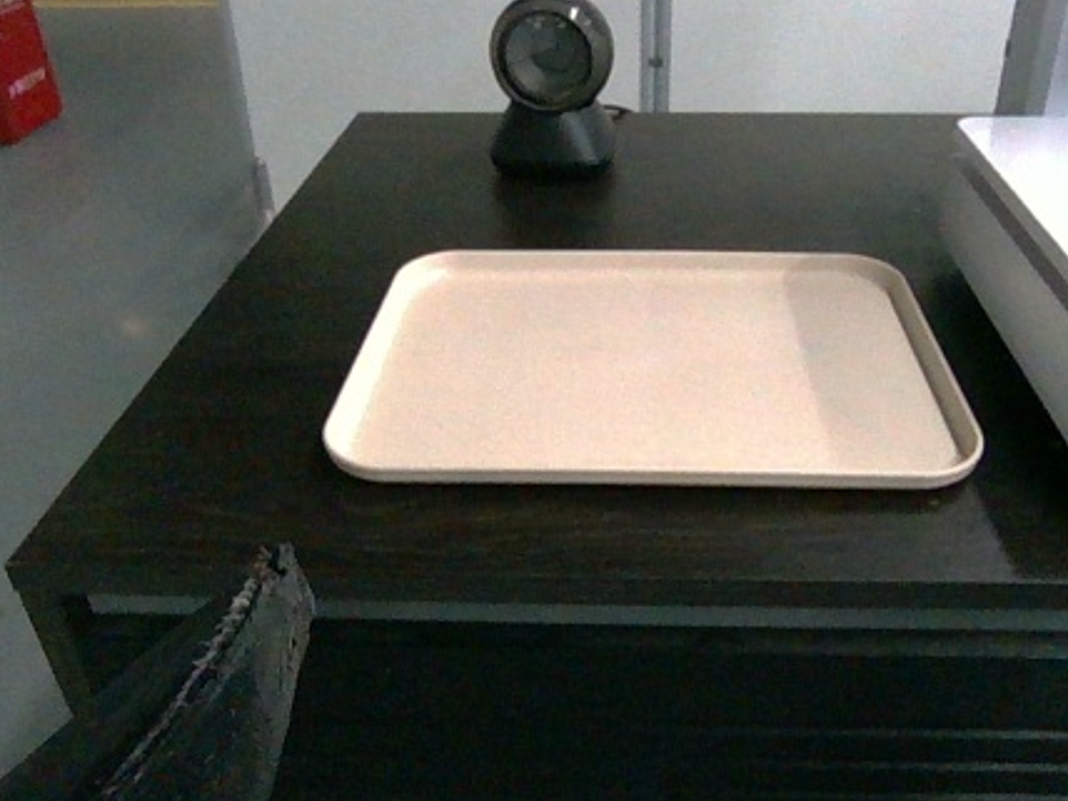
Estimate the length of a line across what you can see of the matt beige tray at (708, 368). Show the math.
True size ≈ 29.9 cm
Edge pixels: (356, 363), (950, 372)
Size in pixels = √((950 - 356)² + (372 - 363)²) = 594 px
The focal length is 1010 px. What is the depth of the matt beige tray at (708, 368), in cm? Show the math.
Depth = focal length × true size / size in pixels = 1010 × 29.9 / 594 = 50.8 cm
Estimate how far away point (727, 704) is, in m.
0.425
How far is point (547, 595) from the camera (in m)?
0.403
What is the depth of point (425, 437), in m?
0.474
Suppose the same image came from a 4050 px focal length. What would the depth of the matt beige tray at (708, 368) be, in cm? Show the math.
Depth = focal length × true size / size in pixels = 4050 × 29.9 / 594 = 203.9 cm
